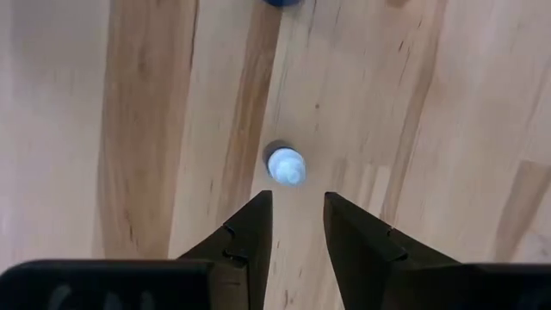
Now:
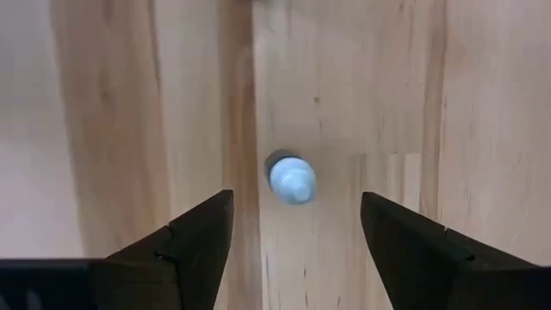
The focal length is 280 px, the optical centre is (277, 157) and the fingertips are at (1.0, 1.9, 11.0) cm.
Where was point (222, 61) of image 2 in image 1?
[247, 57]
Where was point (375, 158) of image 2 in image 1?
[354, 164]
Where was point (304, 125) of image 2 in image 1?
[303, 124]
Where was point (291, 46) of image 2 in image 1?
[306, 57]
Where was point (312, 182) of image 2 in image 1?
[302, 170]
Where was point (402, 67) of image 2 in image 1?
[391, 95]
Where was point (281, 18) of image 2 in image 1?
[303, 32]
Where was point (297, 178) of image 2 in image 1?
[292, 166]
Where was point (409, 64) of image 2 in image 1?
[397, 93]
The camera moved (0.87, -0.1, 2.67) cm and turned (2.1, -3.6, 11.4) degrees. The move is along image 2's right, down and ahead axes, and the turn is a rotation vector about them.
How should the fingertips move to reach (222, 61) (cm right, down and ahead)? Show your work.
In image 1: (247, 57)
Lens distortion: small
Without the rotation = (247, 57) rotated by (-2.1, 3.6, -11.4) degrees = (247, 75)
Shift in x = 247 - 222 = 25 px
Pixels from centre = 247 - 277 = -30 px
Depth = (focal length * move right - pixels from centre * move ahead) / shift = (280 * 0.87 - (-30) * 2.67) / 25 = (243.6 - (-80.1)) / 25 = 323.7 / 25 = 12.9 cm
Right of the camera = (x - centre x) * depth / focal length = (222 - 277) * 12.9 / 280 = -2.5 cm
Down from the camera = (y - centre y) * depth / focal length = (61 - 157) * 12.9 / 280 = -4.4 cm
Offset = (right, down, depth) - fingertips = (-2.5, -4.4, 12.9) - (1.0, 1.9, 11.0) = (-3.5, -6.3, 1.9) cm
Between the fingers? no
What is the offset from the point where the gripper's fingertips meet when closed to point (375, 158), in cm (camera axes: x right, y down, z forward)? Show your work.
In image 1: (354, 164)
Lens distortion: small
Without the rotation = (354, 164) rotated by (-2.1, 3.6, -11.4) degrees = (374, 157)
Shift in x = 374 - 375 = -1 px, too small to triangulate
Depth by eye ~ 14.8 cm
Right of the camera = (x - centre x) * depth / focal length = (375 - 277) * 14.8 / 280 = 5.2 cm
Down from the camera = (y - centre y) * depth / focal length = (158 - 157) * 14.8 / 280 = 0.1 cm
Offset = (right, down, depth) - fingertips = (5.2, 0.1, 14.8) - (1.0, 1.9, 11.0) = (4.2, -1.8, 3.8) cm
Between the fingers? no
